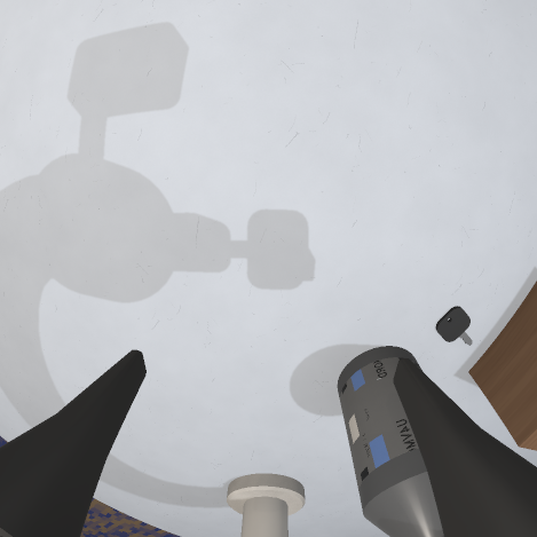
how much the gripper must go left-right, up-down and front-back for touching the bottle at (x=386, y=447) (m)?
right by 0.065 meters, down by 0.063 meters, forward by 0.005 meters
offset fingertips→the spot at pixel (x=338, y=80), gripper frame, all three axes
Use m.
right by 0.038 meters, up by 0.128 meters, forward by 0.089 meters
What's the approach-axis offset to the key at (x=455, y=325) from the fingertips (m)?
0.089 meters
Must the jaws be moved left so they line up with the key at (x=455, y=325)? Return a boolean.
false
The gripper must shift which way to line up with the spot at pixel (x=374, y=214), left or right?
right
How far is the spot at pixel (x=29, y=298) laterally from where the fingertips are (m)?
left by 0.211 meters
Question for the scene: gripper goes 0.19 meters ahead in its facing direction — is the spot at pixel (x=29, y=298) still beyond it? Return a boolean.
false
